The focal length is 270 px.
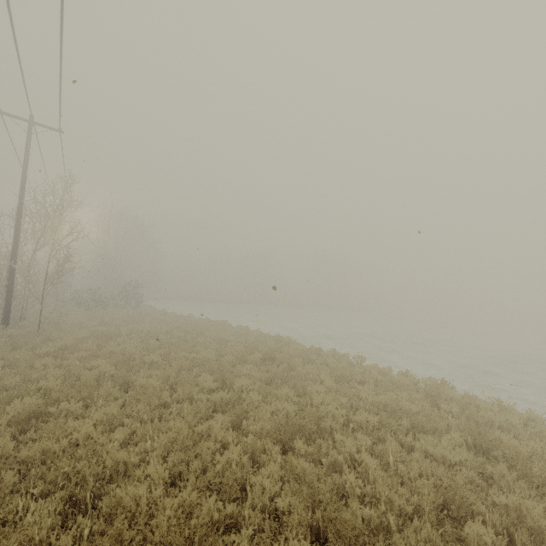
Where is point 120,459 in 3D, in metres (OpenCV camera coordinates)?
(-2.44, 2.99, 4.38)

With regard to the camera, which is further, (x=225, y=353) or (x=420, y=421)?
(x=225, y=353)

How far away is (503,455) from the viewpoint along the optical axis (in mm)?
5598

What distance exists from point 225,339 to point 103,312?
560 inches

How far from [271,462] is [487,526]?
3.09m

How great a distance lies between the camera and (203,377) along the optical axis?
30.6 ft

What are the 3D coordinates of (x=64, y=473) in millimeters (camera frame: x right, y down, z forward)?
(-3214, 3083, 4207)

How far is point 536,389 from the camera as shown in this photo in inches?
467

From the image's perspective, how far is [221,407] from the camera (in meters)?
7.37

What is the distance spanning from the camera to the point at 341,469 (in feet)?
17.2

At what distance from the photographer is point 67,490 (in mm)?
3898

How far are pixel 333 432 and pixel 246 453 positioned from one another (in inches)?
85.2

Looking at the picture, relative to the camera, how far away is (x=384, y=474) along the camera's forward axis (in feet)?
16.0

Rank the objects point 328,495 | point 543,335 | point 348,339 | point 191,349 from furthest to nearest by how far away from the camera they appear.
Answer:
point 543,335, point 348,339, point 191,349, point 328,495

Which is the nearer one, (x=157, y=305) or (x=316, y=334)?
(x=316, y=334)

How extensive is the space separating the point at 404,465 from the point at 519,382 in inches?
455

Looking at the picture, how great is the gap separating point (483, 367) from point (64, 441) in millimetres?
18980

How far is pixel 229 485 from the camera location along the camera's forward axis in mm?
4383

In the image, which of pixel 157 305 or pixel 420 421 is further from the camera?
pixel 157 305

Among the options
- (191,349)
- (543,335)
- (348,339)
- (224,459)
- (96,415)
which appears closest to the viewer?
(224,459)
